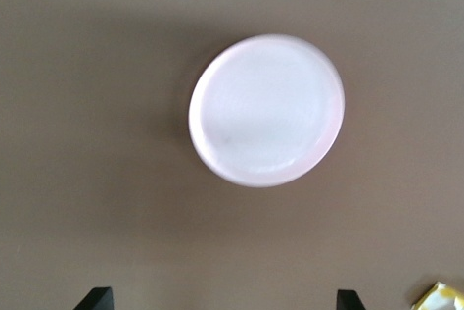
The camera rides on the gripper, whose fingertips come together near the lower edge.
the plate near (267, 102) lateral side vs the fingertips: Right.
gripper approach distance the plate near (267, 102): 0.307 metres.
